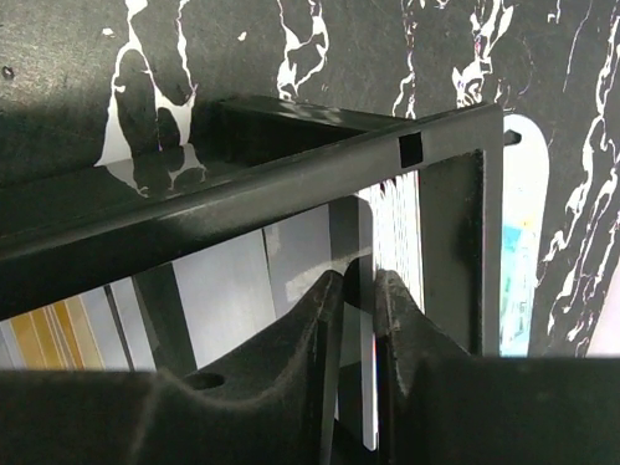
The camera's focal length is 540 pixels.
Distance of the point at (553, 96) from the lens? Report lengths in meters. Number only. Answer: 0.280
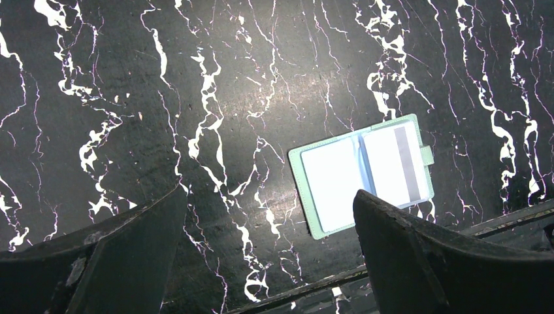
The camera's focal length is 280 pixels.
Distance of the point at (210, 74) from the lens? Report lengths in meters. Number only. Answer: 0.300
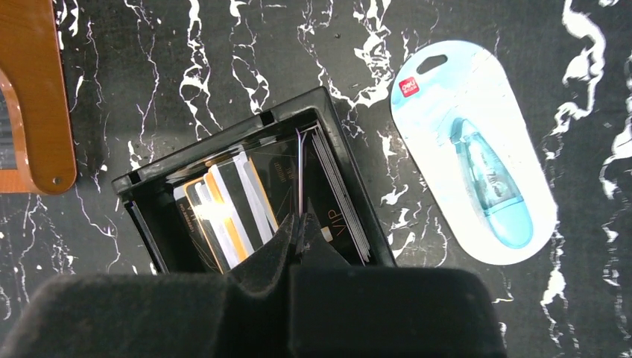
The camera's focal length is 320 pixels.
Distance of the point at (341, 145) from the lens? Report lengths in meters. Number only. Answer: 0.172
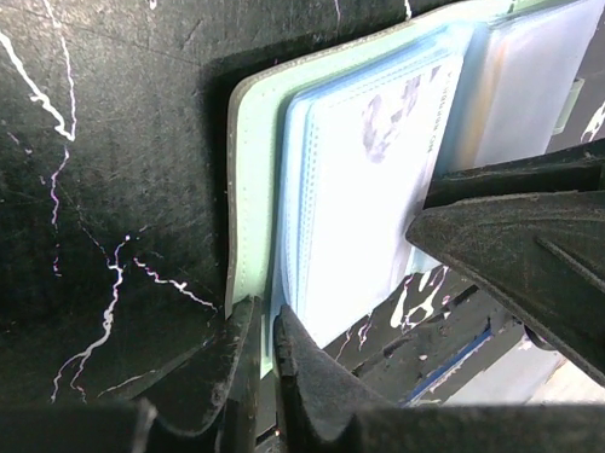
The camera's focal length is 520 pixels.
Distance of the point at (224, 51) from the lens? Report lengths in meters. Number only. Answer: 0.102
